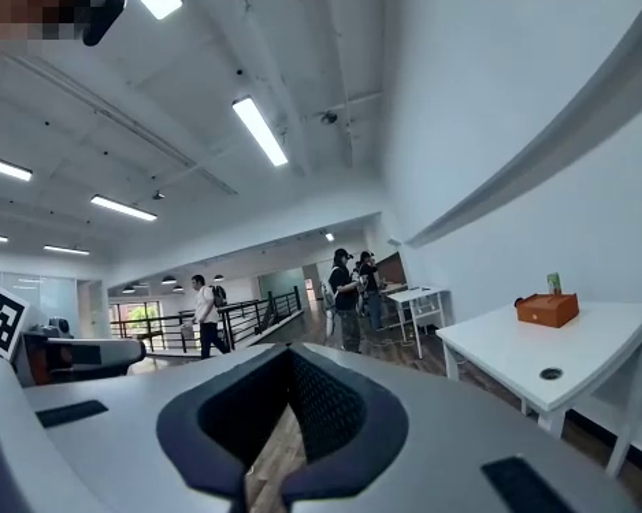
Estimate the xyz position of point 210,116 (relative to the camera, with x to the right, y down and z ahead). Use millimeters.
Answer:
(-1398, -1825, 2114)

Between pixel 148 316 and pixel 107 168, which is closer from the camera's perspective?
pixel 107 168

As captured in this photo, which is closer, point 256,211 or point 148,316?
point 256,211

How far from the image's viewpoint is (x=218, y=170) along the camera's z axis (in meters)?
3.17

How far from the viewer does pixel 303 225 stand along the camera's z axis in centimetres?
374.6

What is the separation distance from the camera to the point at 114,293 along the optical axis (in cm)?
432.8

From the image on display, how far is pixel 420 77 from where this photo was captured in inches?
48.51

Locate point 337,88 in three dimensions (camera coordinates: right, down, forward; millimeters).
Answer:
(259, -2022, 2082)

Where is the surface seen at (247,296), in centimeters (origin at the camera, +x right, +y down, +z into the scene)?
(-182.3, 101.2, 491.5)

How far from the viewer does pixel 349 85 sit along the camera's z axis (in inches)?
74.51

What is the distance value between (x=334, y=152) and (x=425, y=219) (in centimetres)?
202.4

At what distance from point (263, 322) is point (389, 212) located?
380.8cm

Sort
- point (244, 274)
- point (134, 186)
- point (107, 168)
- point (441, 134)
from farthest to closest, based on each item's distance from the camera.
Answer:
1. point (244, 274)
2. point (134, 186)
3. point (107, 168)
4. point (441, 134)

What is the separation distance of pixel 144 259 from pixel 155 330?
1.89 metres

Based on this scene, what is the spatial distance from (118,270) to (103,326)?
5.605 feet

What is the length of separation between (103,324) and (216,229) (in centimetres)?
461.3

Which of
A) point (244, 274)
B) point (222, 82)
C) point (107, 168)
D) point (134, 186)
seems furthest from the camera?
point (244, 274)

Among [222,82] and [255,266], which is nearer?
[222,82]

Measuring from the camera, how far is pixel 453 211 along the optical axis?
175.9 cm

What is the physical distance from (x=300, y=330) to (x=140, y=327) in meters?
4.21

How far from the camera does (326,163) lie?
3.67 meters

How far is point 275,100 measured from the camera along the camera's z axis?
203.0 cm

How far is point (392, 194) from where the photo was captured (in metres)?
3.24
